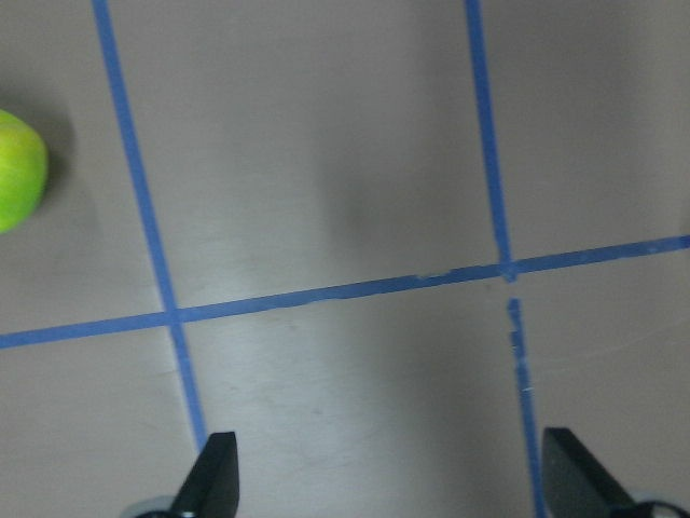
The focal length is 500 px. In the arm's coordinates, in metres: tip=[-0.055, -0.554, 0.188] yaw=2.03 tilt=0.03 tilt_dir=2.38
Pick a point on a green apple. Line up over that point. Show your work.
Green apple: at (23, 148)
Spot straight below the gripper: (360, 314)
Error right in the picture ~ -0.204 m
Error up in the picture ~ 0.117 m
Picture right, in the arm's axes = (cos(yaw), sin(yaw)) = (cos(2.03), sin(2.03)) = (-0.443, 0.896)
Picture up, in the arm's axes = (-sin(yaw), cos(yaw)) = (-0.896, -0.443)
Move = error right * picture right + error up * picture up = -0.204 * (-0.443, 0.896) + 0.117 * (-0.896, -0.443) = (-0.014, -0.235) m
New position = tip + move = (-0.055, -0.554) + (-0.014, -0.235) = (-0.069, -0.789) m
Length of the move = sqrt((-0.014)**2 + (-0.235)**2) = 0.235 m
Lined up before moving (within 0.02 m)? 0.235 >= 0.02, so no
